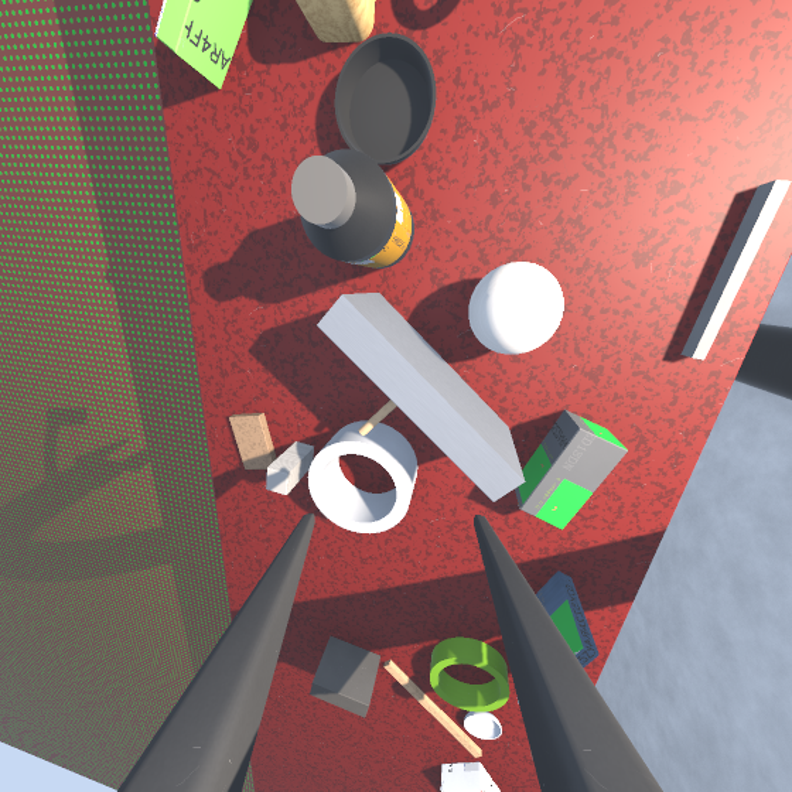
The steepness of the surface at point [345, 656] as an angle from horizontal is 90°.
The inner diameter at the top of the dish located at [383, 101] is 70 millimeters.
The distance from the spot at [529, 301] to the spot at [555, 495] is 166 millimeters.
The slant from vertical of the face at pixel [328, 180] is 90°.
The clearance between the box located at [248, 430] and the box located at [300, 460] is 22 millimeters.
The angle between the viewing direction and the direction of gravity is 22°.
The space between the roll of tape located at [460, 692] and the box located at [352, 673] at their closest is 72 millimeters.
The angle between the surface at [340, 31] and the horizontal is 90°.
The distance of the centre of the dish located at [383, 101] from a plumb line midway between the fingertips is 222 millimeters.
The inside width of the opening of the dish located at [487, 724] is 47 millimeters.
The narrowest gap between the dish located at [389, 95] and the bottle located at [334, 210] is 13 millimeters.
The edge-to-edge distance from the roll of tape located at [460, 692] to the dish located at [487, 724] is 31 millimeters.
